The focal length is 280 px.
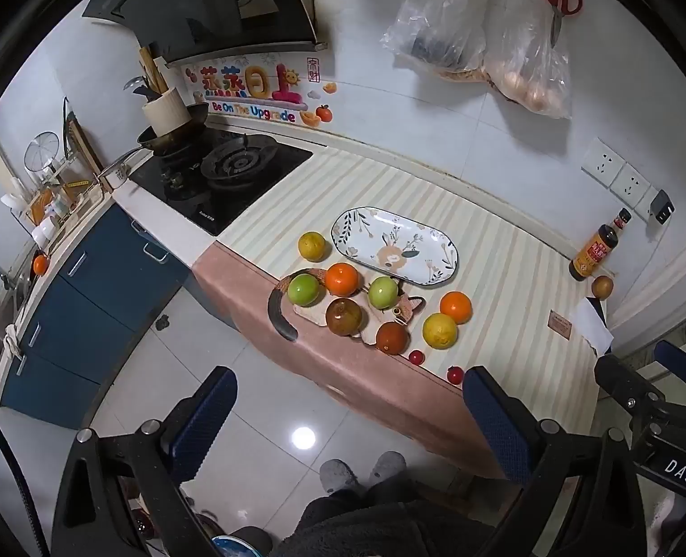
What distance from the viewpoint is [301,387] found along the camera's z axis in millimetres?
1187

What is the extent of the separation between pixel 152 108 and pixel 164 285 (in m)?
0.974

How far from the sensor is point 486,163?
582 millimetres

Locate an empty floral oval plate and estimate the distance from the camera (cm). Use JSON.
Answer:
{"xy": [429, 269], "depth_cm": 56.0}

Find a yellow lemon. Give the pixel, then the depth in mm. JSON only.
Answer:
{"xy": [439, 330], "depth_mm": 443}

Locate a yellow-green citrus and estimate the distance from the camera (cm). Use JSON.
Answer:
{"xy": [311, 245], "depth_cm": 54.6}

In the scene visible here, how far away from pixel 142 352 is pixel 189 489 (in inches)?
31.99

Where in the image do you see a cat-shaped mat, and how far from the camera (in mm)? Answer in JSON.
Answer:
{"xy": [409, 305], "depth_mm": 527}

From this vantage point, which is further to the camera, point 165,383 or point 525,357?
point 165,383

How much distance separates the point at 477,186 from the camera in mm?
652

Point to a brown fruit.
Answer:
(602, 287)

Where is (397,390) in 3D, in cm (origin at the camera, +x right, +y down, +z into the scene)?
(9.3, 19.3, 44.0)

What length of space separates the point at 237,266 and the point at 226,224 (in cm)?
14.6

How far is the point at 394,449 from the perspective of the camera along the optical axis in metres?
1.026

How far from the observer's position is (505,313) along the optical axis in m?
0.510

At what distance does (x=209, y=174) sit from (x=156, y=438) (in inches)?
32.16

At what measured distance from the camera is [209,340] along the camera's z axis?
1.305m

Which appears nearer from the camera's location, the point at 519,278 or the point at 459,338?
the point at 459,338

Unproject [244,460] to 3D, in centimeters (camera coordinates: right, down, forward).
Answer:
(-45.2, 82.0, 99.7)

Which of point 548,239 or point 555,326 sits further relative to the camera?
point 548,239

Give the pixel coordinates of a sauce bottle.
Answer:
(595,247)

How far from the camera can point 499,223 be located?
0.646m

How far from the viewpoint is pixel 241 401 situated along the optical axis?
114.7 cm
